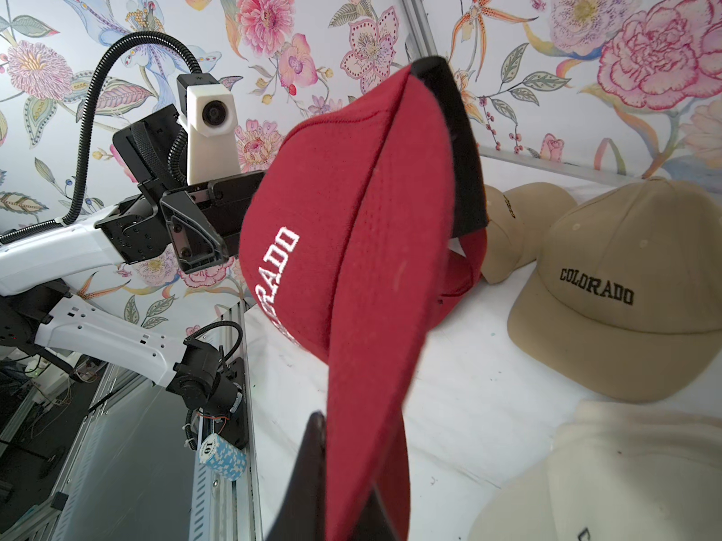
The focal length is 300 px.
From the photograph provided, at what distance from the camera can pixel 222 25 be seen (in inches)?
22.67

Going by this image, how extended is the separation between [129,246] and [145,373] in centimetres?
24.7

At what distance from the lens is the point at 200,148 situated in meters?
0.236

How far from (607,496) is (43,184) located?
948 millimetres

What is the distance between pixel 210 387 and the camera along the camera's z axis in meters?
0.503

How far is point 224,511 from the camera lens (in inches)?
17.60

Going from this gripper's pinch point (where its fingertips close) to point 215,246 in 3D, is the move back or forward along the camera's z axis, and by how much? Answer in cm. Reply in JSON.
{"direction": "forward", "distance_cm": 10.6}

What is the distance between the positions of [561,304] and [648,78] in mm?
311

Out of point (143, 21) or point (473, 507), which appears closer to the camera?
point (473, 507)

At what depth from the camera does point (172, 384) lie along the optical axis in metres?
0.478

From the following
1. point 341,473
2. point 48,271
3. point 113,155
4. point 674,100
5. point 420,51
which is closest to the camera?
point 341,473

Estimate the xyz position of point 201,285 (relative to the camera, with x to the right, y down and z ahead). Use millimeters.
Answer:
(-439, 36, 790)

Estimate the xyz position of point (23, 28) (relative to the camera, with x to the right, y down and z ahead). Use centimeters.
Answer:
(-59.8, -40.0, 45.7)

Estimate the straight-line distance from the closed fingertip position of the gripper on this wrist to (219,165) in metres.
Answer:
0.239

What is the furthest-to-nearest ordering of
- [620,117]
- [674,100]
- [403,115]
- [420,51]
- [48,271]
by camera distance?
[420,51] → [620,117] → [674,100] → [48,271] → [403,115]

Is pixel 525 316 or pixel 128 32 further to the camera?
pixel 128 32

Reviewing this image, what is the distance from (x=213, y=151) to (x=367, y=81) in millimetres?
605

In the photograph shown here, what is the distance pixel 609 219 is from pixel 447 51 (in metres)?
0.549

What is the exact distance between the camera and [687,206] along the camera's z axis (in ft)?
1.074

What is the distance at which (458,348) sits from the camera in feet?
1.472

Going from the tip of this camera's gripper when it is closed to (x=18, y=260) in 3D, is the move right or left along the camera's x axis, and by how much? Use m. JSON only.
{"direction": "left", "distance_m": 0.378}

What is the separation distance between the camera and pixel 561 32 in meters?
0.492

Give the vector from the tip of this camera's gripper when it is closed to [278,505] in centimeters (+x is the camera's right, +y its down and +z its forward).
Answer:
(-10.7, 25.5, 32.3)

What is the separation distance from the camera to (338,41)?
67.1 centimetres

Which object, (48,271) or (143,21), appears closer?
(48,271)

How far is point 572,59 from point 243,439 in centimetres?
78.5

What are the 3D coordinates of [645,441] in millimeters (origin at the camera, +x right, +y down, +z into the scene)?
(200, 113, 243)
